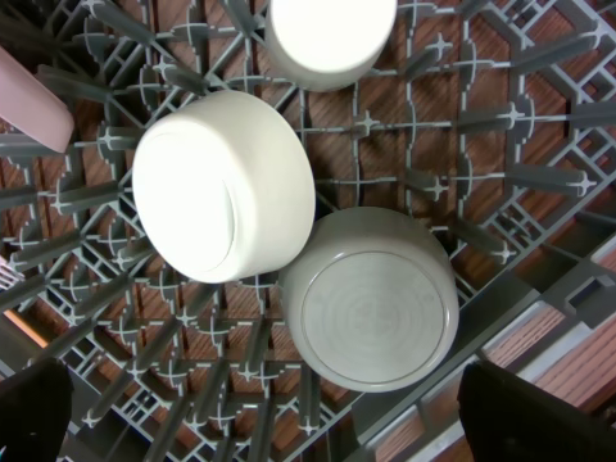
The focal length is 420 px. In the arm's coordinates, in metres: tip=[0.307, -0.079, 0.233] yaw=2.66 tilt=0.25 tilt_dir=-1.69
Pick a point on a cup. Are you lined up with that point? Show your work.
Cup: pixel (366, 282)
Where the gripper would land: (288, 240)
Offset right in the picture: about 0.044 m
Offset up in the picture: about -0.024 m
Picture right, in the arm's axes = (cos(yaw), sin(yaw)) = (cos(2.66), sin(2.66)) = (-0.886, 0.463)
Picture up, in the arm's axes = (-sin(yaw), cos(yaw)) = (-0.463, -0.886)
Move = offset right * picture right + offset up * picture up = 0.044 * (-0.886, 0.463) + (-0.024) * (-0.463, -0.886) = (-0.028, 0.042) m
New position = tip + move = (0.307, -0.079) + (-0.028, 0.042) = (0.279, -0.037) m
Distance to move = sqrt((-0.028)^2 + 0.042^2) = 0.050 m
Lined up (within 0.02 m)? 0.050 >= 0.02, so no
